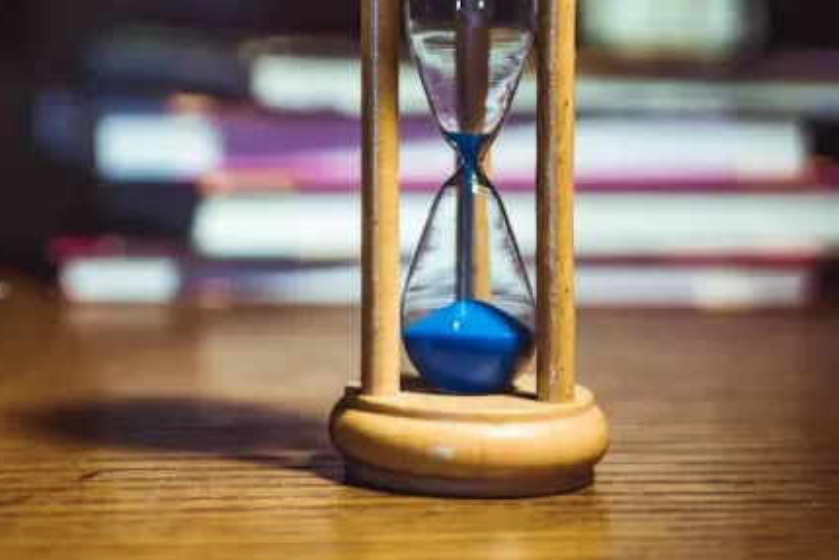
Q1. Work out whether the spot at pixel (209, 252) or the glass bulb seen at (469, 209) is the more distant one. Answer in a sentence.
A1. It would be the spot at pixel (209, 252).

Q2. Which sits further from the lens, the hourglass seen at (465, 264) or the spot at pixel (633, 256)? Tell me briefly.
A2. Probably the spot at pixel (633, 256).

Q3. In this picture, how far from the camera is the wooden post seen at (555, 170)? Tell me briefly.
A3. Estimated at 46.7 centimeters.

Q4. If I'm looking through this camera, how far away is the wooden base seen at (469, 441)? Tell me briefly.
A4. About 45.2 centimeters from the camera.

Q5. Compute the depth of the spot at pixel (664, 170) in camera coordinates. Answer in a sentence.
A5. I'd estimate 70.0 centimeters.

